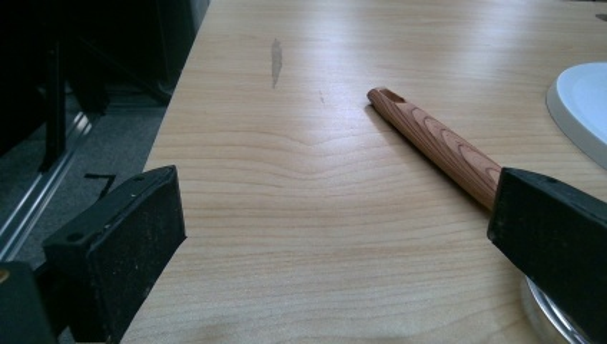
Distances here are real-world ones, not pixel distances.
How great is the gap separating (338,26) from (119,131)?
3.632 ft

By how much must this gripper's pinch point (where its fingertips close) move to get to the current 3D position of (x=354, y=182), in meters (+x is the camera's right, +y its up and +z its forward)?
(0.018, -0.004, 0.057)

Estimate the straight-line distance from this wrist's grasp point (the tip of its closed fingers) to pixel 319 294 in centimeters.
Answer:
4.8

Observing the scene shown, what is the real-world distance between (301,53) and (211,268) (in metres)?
0.212

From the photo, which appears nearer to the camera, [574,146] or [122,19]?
[574,146]

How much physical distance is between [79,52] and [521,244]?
137.9 cm

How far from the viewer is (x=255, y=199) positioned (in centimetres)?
15.5

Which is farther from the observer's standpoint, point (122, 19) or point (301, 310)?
point (122, 19)

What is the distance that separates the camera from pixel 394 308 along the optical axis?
0.396 feet

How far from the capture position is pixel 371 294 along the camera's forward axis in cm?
12.4

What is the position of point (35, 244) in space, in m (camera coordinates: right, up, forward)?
(-0.710, -0.191, 0.814)

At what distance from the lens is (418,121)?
18.6cm

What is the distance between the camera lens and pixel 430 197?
16.4 cm

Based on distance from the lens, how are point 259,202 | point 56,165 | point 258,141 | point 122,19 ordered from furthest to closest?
point 122,19 → point 56,165 → point 258,141 → point 259,202

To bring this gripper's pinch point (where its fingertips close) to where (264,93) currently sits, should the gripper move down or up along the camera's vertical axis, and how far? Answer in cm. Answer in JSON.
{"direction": "up", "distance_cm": 5.9}

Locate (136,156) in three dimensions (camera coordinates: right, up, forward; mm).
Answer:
(-578, 52, 1071)

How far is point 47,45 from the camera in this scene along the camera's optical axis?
0.962 meters

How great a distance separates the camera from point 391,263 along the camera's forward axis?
135mm

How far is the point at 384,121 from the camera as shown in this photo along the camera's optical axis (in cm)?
21.1

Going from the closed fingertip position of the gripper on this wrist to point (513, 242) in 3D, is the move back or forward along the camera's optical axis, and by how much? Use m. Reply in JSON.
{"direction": "back", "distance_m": 0.027}

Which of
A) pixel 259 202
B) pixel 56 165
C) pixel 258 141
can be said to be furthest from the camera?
pixel 56 165

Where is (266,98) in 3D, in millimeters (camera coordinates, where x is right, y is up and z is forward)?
(-26, 53, 222)

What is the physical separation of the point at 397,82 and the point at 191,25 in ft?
4.210

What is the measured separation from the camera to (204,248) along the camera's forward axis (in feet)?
0.440

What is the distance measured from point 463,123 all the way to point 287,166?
0.432 feet

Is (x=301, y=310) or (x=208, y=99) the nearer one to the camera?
(x=301, y=310)

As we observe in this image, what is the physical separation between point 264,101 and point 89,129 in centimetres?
122.3
